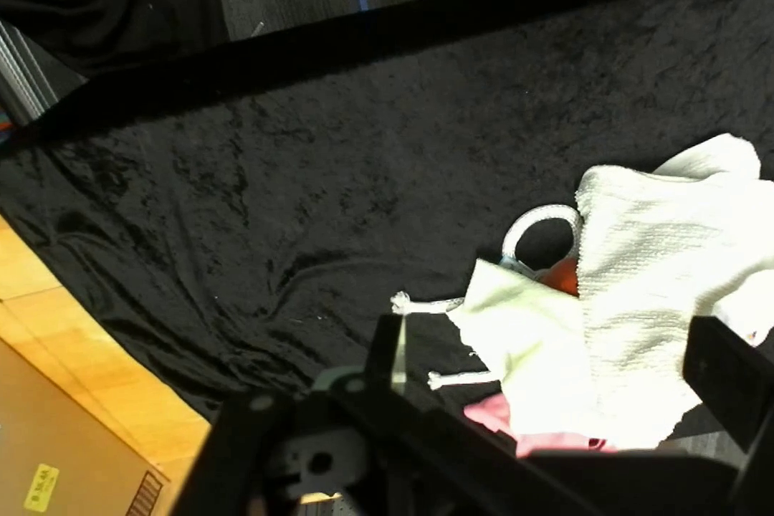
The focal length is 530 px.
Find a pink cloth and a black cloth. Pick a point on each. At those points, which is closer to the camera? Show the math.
Pink cloth: pixel (489, 413), depth ~ 66.9 cm
Black cloth: pixel (103, 34), depth ~ 122.1 cm
Comparison: 66.9 < 122.1
Closer to the camera: pink cloth
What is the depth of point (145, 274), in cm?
56.4
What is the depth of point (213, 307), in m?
0.593
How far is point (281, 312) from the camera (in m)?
0.602
